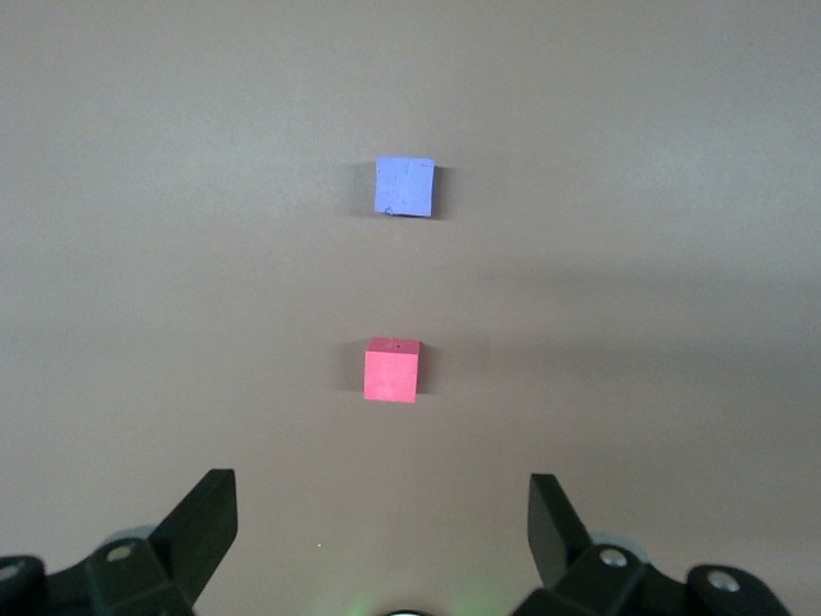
- Calling sorted(objects, key=lambda o: o.y) on pixel coordinates with y pointing down, which is first, the purple-blue block @ (403, 179) or the red-pink block @ (391, 358)? Return JSON.
- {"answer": "the purple-blue block"}
- With y measured downward from the top of the image, whose center has the lower y number, the purple-blue block @ (403, 179) or the red-pink block @ (391, 358)? Return JSON.
- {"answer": "the purple-blue block"}
